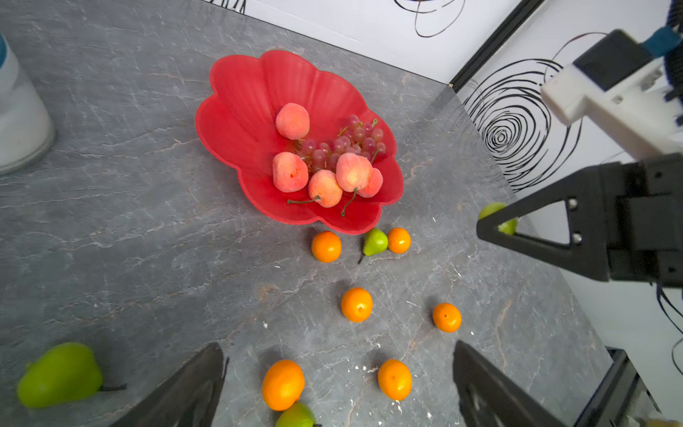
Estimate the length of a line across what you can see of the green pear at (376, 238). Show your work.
Physical span ≈ 2.9 cm
Opposite edges: (374, 254), (378, 229)
Span in pixels = sqrt((378 - 374)^2 + (254 - 229)^2) = 25 px
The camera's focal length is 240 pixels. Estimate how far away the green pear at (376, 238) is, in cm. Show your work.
Depth = focal length * physical span / span in pixels = 240 * 2.9 / 25 = 27.8 cm
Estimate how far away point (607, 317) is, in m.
0.504
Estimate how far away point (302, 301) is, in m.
0.245
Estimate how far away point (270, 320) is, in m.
0.224
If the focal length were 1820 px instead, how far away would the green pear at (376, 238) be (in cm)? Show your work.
Depth = focal length * physical span / span in pixels = 1820 * 2.9 / 25 = 211.1 cm
